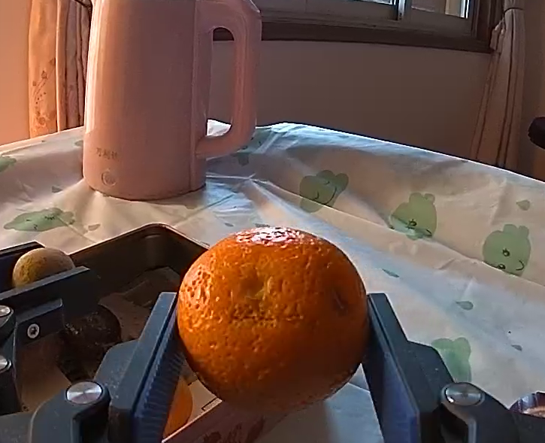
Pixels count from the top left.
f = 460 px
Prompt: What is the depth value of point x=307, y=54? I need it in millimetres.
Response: about 1429 millimetres

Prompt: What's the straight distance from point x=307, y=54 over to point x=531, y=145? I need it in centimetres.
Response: about 144.3 centimetres

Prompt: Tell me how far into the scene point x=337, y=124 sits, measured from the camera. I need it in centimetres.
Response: about 162.1 centimetres

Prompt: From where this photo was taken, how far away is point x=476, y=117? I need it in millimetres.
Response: about 2216 millimetres

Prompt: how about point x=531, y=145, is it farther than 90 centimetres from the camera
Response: yes

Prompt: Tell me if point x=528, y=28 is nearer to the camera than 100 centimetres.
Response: no

